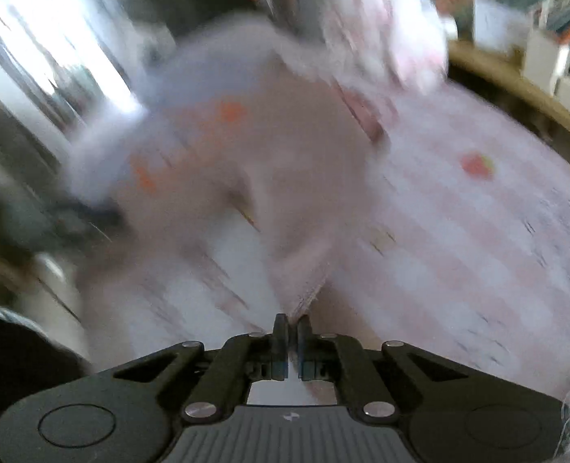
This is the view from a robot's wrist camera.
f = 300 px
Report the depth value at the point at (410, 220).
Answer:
24.7 cm
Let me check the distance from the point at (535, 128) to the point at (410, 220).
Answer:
22.9 cm
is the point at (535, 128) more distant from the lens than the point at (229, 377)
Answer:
yep
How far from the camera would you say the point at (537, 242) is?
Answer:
19.9 cm
